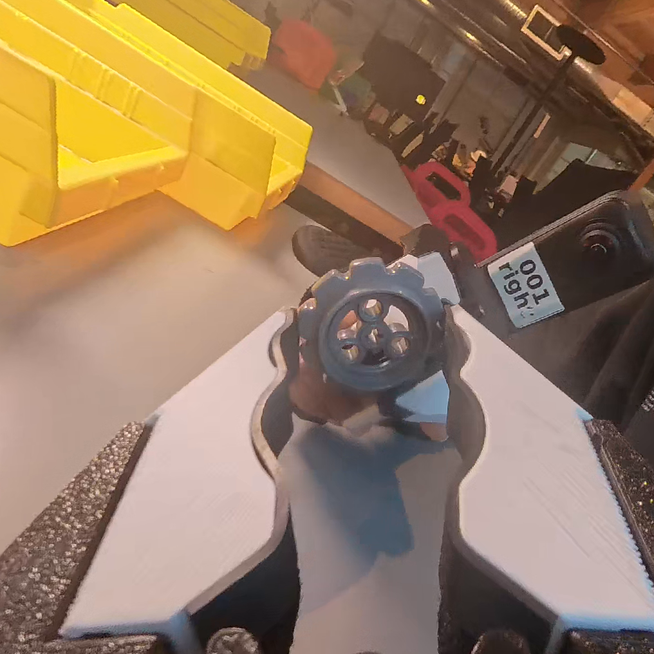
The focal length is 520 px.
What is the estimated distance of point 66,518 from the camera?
0.078 meters

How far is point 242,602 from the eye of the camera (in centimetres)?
6.6

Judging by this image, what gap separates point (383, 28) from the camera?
519.0 cm

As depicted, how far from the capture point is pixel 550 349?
428 millimetres

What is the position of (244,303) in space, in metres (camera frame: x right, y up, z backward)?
(-0.060, 0.016, -0.412)

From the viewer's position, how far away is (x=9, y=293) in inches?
11.29

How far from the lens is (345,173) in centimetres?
79.1

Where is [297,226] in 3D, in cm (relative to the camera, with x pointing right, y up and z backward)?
(-3.1, 12.0, -66.1)

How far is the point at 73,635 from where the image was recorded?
0.203ft

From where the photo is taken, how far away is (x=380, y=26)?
5.186 m

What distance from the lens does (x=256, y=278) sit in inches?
18.28
